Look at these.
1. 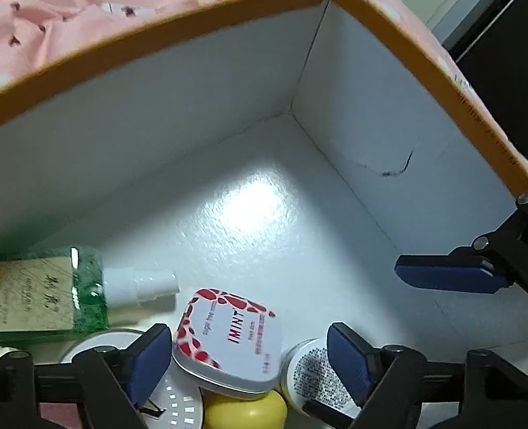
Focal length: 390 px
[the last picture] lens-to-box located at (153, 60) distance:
15.1 centimeters
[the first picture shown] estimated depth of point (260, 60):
19.9 centimeters
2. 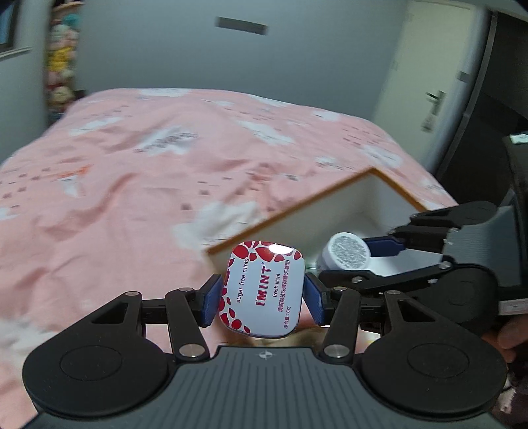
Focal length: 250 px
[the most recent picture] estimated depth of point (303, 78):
202.8 centimeters
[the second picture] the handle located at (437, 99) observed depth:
165.9 centimeters
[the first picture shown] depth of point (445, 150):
17.7 centimeters
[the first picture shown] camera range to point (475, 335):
20.9 centimeters
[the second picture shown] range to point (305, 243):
41.7 centimeters
